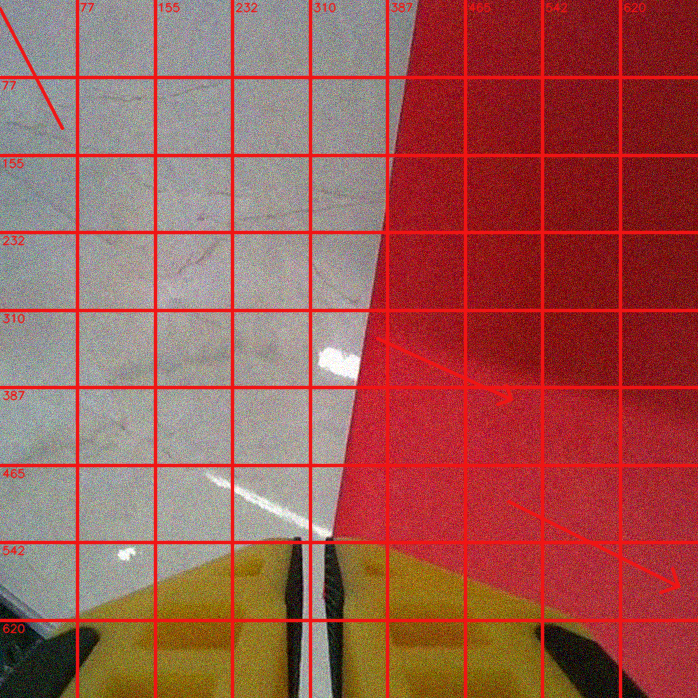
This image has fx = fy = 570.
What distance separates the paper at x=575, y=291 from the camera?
113 mm

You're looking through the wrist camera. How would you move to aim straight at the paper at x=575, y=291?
right by 52 mm, up by 33 mm

